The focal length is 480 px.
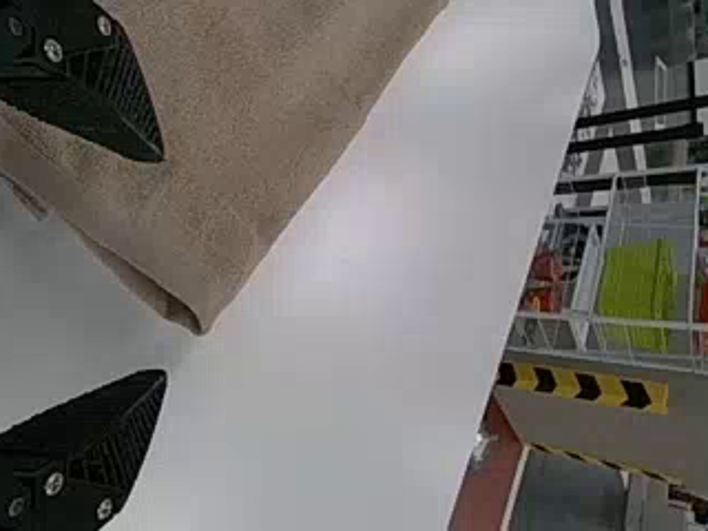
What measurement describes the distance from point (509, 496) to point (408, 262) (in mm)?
2934

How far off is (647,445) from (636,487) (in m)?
4.270

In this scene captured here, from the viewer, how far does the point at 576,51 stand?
886 millimetres

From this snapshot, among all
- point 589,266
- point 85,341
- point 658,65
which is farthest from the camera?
point 658,65

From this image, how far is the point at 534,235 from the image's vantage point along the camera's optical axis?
27.88 inches

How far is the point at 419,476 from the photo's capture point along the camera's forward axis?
1.526ft

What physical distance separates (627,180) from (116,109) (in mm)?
2285

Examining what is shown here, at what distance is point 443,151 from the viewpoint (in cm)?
49.7

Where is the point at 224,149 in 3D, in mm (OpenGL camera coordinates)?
(-76, 68, -279)

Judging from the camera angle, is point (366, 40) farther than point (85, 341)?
Yes

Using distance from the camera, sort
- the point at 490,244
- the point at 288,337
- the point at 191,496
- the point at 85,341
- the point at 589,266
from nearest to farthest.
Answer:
the point at 85,341
the point at 191,496
the point at 288,337
the point at 490,244
the point at 589,266

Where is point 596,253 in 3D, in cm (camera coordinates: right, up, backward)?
(114.8, 5.8, -228.2)

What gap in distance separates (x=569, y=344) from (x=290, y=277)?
2071 millimetres

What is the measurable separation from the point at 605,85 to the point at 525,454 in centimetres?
369.9

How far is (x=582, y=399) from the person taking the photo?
222.2 cm

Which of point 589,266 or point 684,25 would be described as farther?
point 684,25

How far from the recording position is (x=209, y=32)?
27.2cm

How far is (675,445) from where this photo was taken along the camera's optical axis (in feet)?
7.137

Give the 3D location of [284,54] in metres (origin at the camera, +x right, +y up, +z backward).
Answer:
(-0.046, 0.138, -0.311)

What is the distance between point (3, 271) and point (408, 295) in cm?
31.9

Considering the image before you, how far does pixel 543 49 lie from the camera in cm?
74.2

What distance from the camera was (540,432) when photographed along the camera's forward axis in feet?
8.750
